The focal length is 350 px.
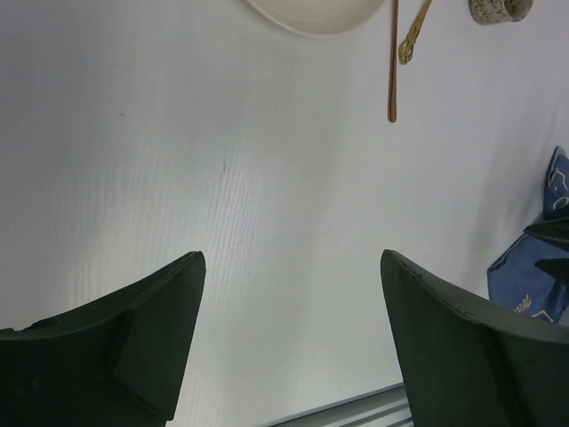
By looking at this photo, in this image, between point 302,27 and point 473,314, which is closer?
point 473,314

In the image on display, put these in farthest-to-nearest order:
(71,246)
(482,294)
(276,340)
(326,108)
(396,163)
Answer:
(482,294) > (396,163) > (276,340) > (326,108) > (71,246)

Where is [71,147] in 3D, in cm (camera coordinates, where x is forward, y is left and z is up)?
(23.1, 14.6, 4.5)

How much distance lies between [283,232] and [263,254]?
2.8 cm

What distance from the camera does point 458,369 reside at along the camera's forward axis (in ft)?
0.26

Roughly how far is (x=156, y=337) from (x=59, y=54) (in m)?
0.21

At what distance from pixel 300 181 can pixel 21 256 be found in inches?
8.78

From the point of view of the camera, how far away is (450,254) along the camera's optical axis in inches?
19.24

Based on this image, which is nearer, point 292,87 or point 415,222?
point 292,87

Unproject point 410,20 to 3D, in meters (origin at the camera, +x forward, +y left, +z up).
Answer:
(0.357, -0.126, 0.201)

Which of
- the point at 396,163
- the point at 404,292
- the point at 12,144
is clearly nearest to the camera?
the point at 404,292

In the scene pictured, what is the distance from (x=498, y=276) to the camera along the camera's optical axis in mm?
579

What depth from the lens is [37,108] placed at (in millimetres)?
217

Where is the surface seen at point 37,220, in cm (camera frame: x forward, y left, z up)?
(23.0, 16.9, -0.4)

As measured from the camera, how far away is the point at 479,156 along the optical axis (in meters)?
0.47

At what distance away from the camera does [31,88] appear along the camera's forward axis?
8.42 inches

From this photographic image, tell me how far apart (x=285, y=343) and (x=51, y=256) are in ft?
0.77

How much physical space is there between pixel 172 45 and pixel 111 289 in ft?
0.61

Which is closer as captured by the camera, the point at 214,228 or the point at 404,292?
the point at 404,292

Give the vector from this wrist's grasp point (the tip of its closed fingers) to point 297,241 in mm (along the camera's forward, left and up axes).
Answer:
(197, -7, -8)

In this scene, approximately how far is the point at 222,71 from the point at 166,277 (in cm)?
20.6

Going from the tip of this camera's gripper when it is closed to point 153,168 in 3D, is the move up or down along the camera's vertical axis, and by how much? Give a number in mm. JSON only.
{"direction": "up", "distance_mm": 53}

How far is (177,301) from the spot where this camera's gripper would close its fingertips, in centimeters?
5.2

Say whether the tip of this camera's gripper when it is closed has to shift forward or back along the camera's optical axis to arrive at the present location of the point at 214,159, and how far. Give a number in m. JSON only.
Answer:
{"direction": "forward", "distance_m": 0.134}

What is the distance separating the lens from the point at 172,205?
274mm

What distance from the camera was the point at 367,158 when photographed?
0.37 metres

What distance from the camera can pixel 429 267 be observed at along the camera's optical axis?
0.47 m
